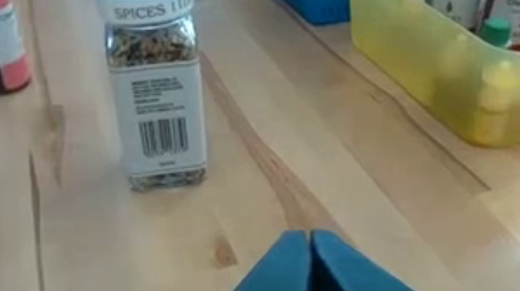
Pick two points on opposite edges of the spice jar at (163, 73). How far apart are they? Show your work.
Real size ≈ 4.1 cm
Endpoints: (113, 80), (200, 69)
Size in pixels = √((200 - 113)² + (80 - 69)²) = 88 px
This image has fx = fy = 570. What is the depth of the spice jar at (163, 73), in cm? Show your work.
Depth = focal length · real size / size in pixels = 570 · 4.1 / 88 = 26.6 cm
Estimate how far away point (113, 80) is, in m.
0.257
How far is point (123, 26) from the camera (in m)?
0.244
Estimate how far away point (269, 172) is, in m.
0.317
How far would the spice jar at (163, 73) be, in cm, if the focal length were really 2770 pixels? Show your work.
Depth = focal length · real size / size in pixels = 2770 · 4.1 / 88 = 129.1 cm
